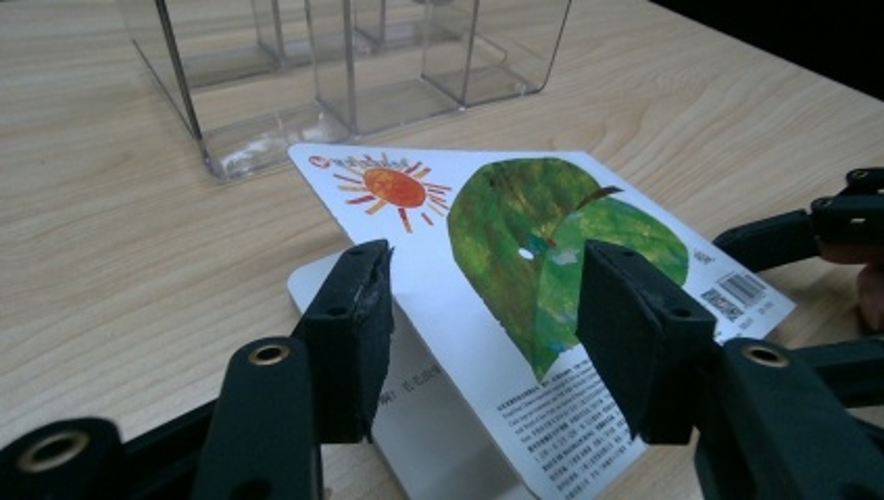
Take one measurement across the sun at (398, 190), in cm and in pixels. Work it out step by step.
Actual span ~ 4.2 cm
Endpoints: (346, 165), (444, 212)
Span in the image = sqrt((444 - 346)**2 + (212 - 165)**2) = 109 px
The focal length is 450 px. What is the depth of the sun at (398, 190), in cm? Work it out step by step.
Distance = focal length * actual span / span in the image = 450 * 4.2 / 109 = 17.3 cm
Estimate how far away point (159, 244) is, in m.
0.201
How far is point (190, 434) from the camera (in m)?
0.065
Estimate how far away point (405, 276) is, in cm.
13.2
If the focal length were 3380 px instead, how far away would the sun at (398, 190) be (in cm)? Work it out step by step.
Distance = focal length * actual span / span in the image = 3380 * 4.2 / 109 = 130.2 cm
